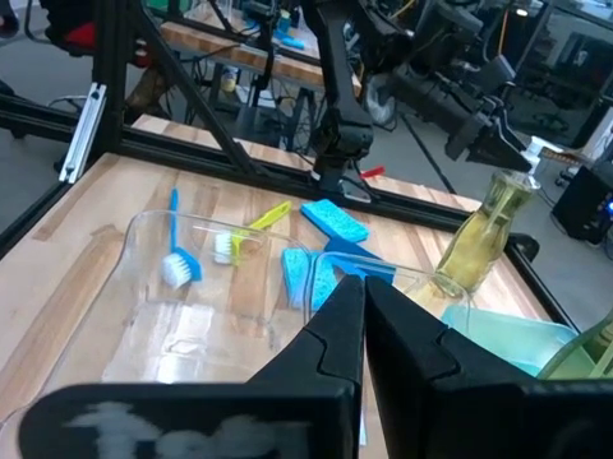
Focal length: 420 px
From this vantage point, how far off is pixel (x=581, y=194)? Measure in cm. 342.8 cm
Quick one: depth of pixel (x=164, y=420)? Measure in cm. 3.6 cm
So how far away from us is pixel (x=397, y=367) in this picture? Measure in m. 0.073 m
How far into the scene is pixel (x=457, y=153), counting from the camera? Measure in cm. 47.1 cm
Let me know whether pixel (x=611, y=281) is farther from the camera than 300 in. Nope
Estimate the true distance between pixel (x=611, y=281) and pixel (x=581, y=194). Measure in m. 0.817 m
